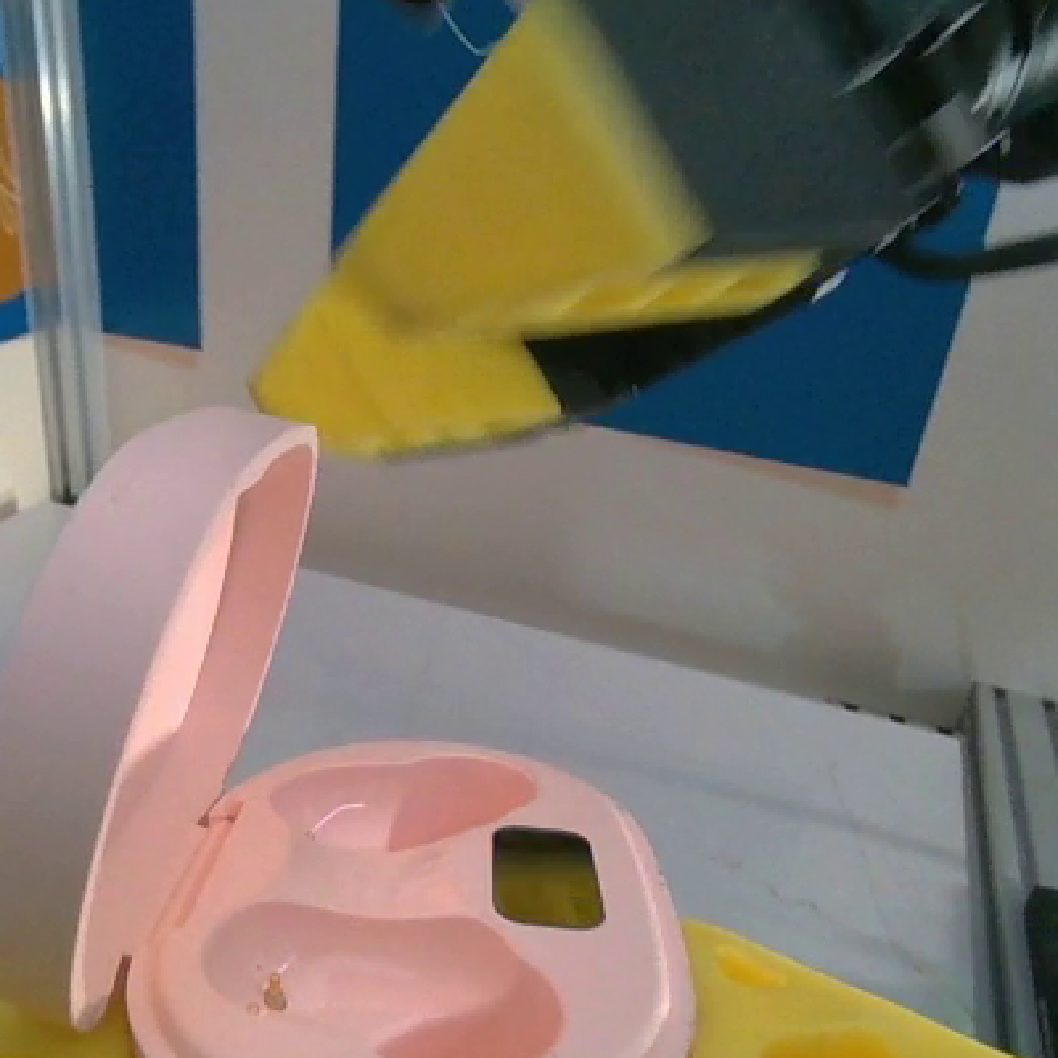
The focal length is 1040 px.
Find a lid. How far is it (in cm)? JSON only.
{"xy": [120, 710], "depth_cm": 6.1}
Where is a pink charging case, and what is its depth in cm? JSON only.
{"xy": [395, 961], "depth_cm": 7.3}
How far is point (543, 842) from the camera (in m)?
0.087
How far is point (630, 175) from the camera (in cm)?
12.1
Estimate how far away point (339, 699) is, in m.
0.635
